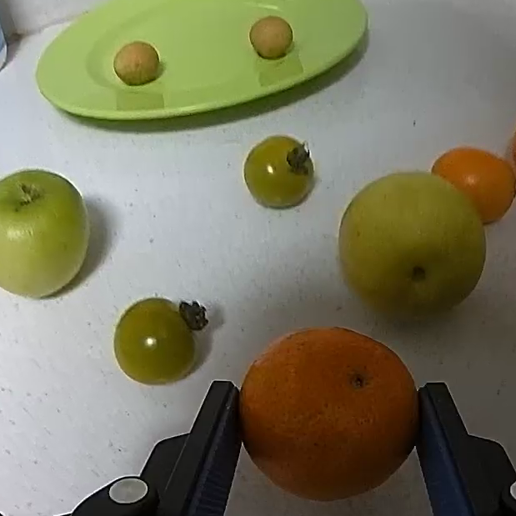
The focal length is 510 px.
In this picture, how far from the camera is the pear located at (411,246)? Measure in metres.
~0.152 metres.
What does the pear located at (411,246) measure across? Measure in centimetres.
~4.8 centimetres.
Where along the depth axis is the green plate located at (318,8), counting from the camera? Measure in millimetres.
~325 millimetres.
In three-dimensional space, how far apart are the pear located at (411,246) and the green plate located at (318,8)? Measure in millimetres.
~246 millimetres.
